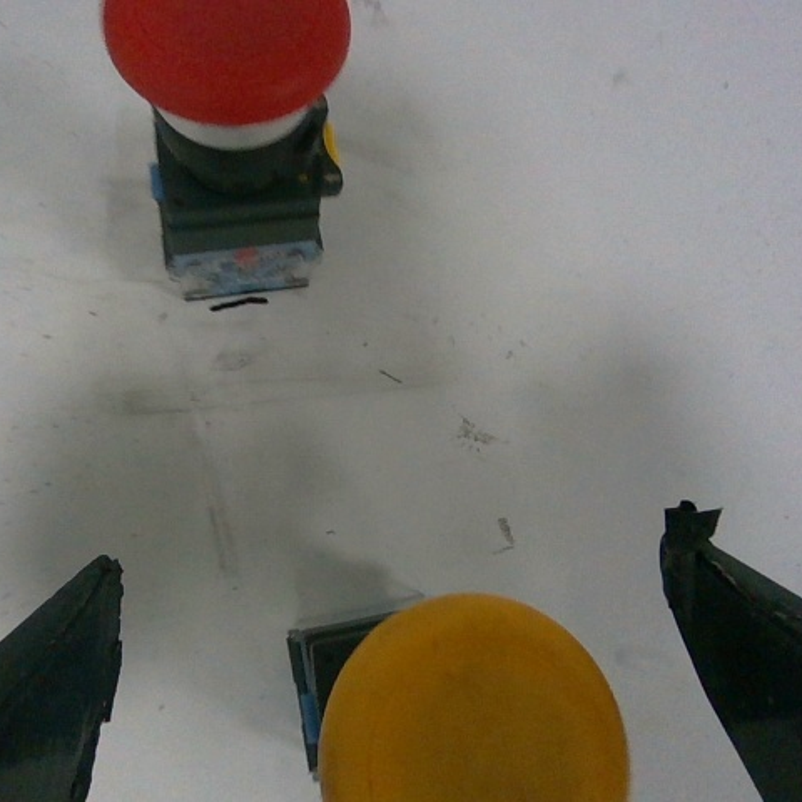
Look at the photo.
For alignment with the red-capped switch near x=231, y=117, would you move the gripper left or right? Left
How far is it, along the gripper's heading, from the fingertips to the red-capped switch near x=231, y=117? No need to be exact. 3 cm
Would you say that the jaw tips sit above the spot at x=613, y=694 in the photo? Yes
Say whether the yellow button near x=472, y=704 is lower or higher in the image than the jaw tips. Lower
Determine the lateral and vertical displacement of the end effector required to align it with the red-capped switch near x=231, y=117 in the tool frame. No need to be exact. Left 2 cm, up 6 cm
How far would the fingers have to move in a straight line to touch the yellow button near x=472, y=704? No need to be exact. 3 cm
